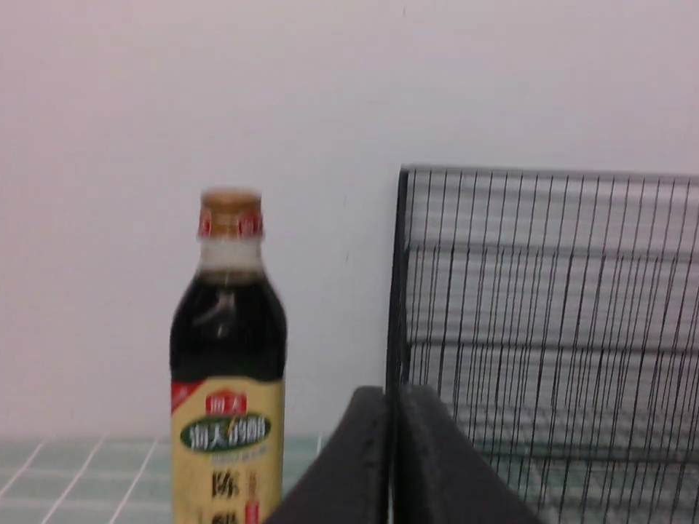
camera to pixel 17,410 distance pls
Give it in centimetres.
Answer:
57.4
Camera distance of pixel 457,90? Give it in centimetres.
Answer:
52.2
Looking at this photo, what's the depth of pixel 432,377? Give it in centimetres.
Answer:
58.1
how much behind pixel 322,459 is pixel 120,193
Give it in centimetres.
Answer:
44.3
